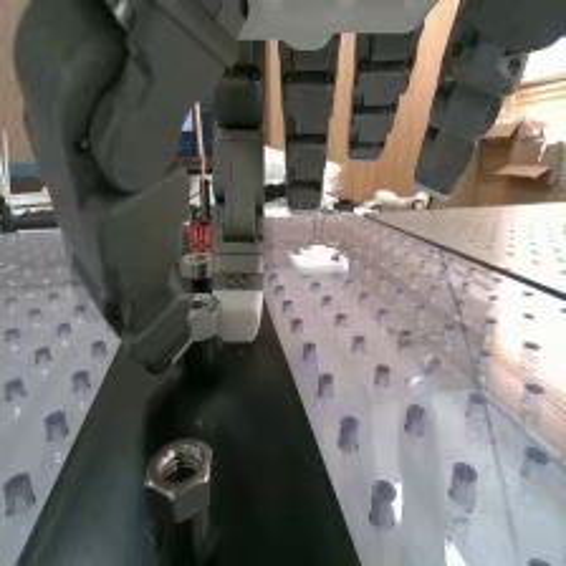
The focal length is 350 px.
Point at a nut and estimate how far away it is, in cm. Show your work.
Location: (180, 473)
Opposite edges: (145, 481), (208, 481)
Size in pixels = 208 − 145 = 63 px
Physical size ≈ 1.2 cm
Distance from the camera = focal length × physical size ÷ size in pixels = 350 × 1.2 ÷ 63 = 6.7 cm
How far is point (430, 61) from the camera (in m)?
2.672
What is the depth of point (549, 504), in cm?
8.9
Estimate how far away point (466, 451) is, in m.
0.105
